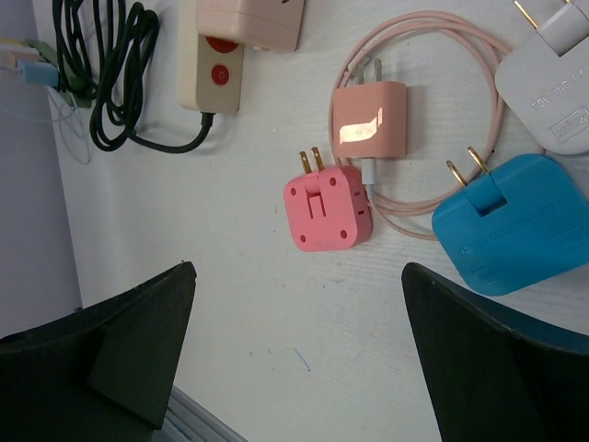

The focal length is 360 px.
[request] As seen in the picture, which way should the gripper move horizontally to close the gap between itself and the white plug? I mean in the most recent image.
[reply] right
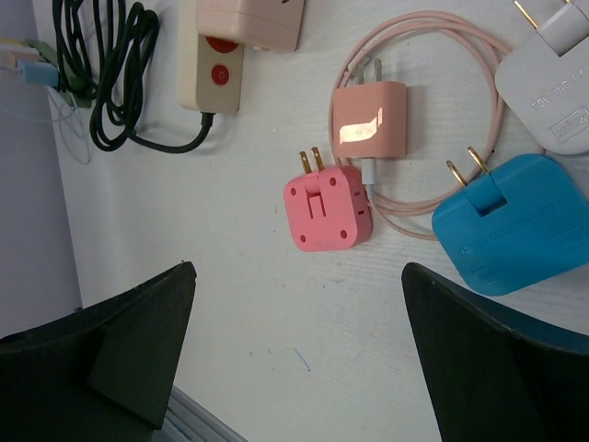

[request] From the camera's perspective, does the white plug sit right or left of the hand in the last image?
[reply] right
